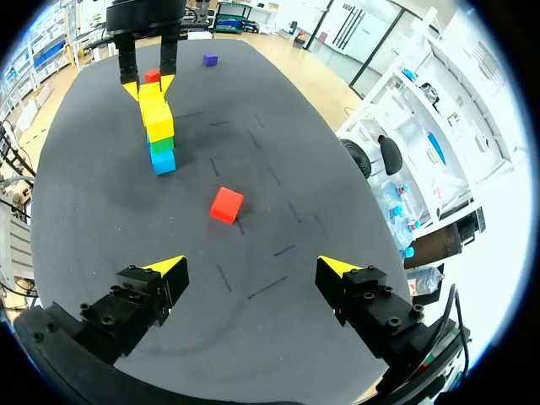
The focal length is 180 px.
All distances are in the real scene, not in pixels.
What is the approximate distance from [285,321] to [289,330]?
1.7 centimetres

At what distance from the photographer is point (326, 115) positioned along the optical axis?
5.618 feet

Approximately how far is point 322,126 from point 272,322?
0.40m

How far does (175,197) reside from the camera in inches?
8.55

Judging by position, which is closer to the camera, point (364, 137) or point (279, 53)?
point (364, 137)

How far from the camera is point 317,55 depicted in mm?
2567

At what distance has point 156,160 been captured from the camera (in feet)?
0.65

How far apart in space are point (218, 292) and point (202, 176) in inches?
6.07

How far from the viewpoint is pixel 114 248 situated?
0.536ft

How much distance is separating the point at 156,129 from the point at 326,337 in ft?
1.16

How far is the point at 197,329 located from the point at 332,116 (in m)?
2.11

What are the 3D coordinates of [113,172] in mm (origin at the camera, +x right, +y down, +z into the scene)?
(-216, -36, 199)

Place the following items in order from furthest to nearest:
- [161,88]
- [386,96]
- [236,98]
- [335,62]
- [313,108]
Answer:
[335,62]
[386,96]
[313,108]
[236,98]
[161,88]

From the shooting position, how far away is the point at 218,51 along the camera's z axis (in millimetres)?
428

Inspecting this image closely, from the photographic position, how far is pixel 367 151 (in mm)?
1215

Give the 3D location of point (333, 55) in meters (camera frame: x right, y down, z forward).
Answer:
(1.388, -2.619, 2.301)

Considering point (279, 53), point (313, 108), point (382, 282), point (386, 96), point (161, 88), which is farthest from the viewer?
point (279, 53)

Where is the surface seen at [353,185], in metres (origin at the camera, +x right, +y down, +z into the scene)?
(0.189, -0.023, 0.322)

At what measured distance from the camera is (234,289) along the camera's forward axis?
19.2 centimetres

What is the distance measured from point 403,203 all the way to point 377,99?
259.5 cm

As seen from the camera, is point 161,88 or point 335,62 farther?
point 335,62

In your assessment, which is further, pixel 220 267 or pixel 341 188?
pixel 341 188

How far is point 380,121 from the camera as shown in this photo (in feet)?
3.39
